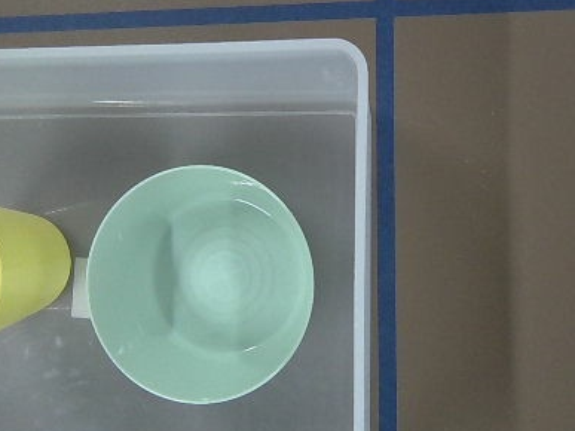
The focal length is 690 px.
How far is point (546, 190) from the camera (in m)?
0.377
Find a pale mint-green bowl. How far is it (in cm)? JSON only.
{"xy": [198, 260], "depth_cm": 40.1}
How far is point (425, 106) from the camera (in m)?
0.388
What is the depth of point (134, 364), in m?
0.365
